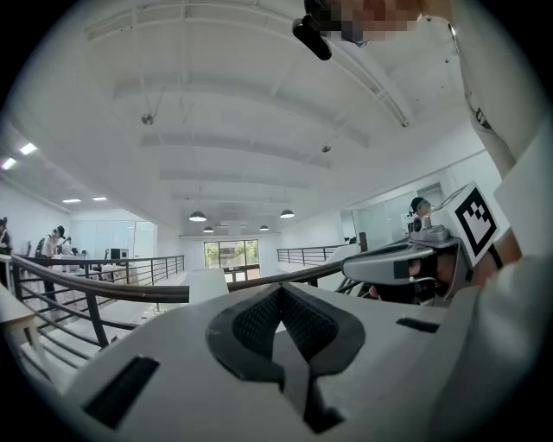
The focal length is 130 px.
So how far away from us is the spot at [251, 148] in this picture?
Approx. 131.0in
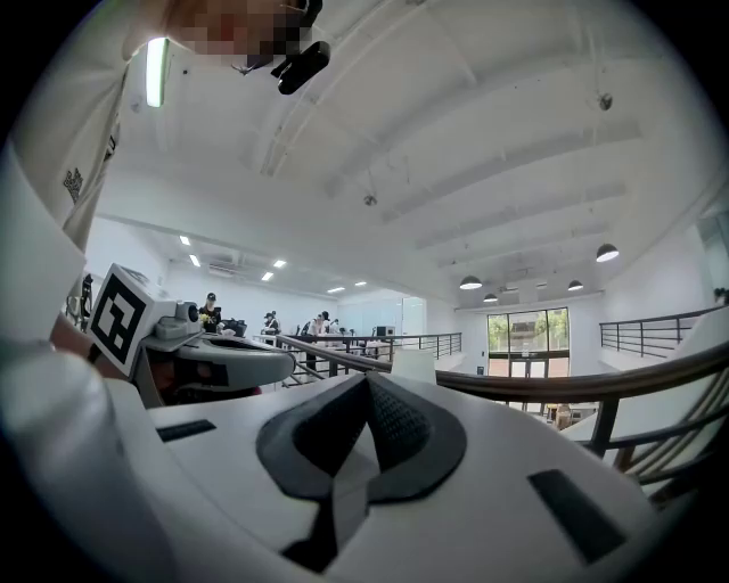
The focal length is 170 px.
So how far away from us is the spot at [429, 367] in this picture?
Approx. 17.9in
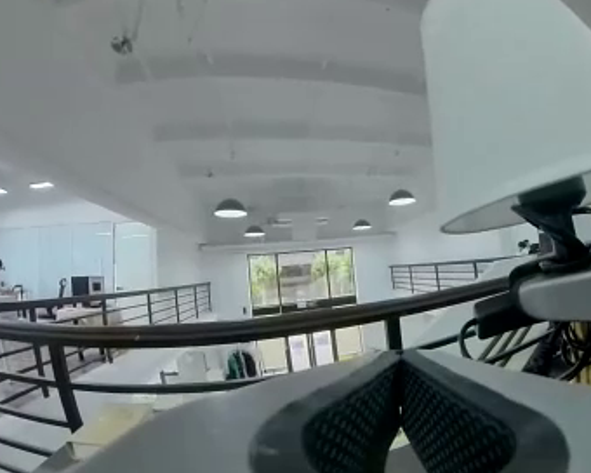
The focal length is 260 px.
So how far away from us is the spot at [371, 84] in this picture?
Approx. 137.4in
